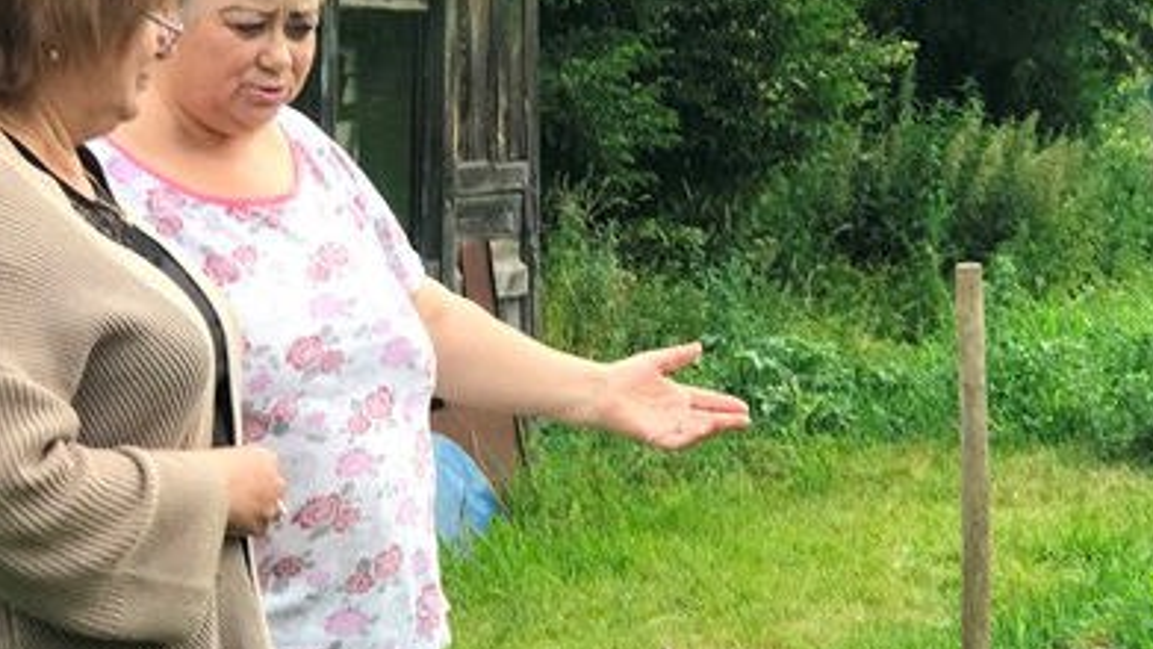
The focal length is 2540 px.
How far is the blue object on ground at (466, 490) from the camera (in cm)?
790.2
